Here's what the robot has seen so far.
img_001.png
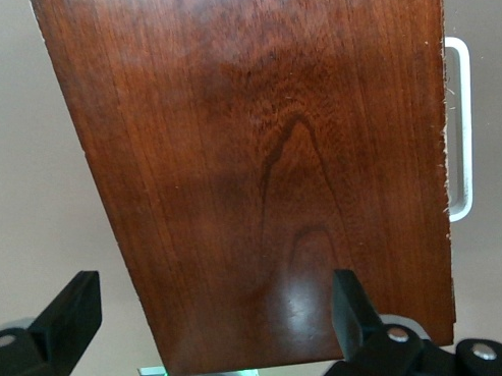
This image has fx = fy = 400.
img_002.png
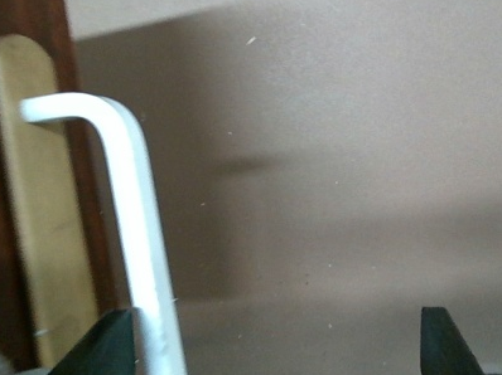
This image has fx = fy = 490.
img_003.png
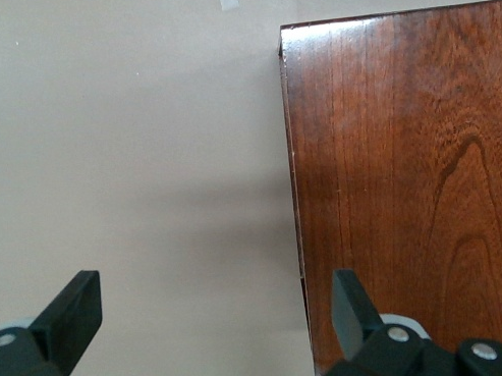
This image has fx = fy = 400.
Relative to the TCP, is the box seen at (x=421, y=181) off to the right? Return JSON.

{"result": true}

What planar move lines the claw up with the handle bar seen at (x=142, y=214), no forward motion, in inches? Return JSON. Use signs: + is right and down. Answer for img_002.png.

{"right_in": -1.6, "down_in": -1.6}

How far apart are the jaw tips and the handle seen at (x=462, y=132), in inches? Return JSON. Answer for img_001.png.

{"result_in": 17.0}

